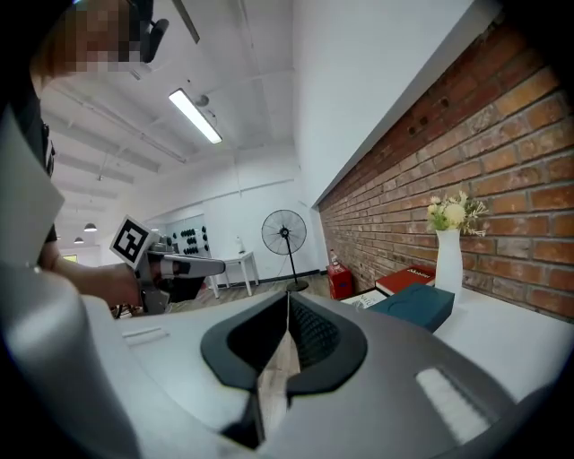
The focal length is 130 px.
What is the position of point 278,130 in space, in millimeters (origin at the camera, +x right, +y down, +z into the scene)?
(-245, -2015, 2518)

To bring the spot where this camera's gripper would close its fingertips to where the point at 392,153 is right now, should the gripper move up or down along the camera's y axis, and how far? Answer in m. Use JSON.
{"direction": "up", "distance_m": 0.415}

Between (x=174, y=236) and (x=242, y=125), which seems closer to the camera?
(x=242, y=125)

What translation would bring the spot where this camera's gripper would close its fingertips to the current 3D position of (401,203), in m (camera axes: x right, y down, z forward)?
(0.575, -0.161, 0.463)

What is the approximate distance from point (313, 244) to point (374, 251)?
6.231ft

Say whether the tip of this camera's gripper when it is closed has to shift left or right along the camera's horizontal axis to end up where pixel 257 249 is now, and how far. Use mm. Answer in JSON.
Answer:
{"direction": "left", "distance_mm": 691}

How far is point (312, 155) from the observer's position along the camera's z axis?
5.243 ft

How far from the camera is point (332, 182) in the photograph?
120.6 centimetres

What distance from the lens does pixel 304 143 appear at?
6.197 feet

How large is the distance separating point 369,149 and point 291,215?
5.992ft

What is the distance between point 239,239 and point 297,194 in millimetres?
1583

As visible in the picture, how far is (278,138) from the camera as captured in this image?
9.201 ft

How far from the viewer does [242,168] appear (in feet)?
9.478

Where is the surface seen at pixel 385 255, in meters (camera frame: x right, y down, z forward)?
(0.629, 0.199, 0.773)

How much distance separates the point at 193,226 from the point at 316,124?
3.454m

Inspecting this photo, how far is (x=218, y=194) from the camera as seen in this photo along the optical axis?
2.904 m

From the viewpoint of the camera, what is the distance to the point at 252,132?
2490 mm

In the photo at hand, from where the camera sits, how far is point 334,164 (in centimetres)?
100.6

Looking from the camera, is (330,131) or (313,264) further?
(313,264)

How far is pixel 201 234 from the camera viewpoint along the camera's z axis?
2993 mm

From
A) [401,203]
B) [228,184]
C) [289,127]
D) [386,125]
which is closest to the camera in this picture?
[386,125]

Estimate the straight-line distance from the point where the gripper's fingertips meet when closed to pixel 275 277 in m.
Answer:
2.948

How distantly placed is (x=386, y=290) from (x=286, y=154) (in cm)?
309.4

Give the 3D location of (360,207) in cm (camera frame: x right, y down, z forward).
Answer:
(57.3, -14.4, 102.6)

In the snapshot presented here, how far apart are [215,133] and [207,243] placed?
95.25 inches

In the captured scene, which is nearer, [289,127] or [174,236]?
[289,127]

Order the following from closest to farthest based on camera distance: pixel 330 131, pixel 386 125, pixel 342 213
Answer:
pixel 386 125 < pixel 330 131 < pixel 342 213
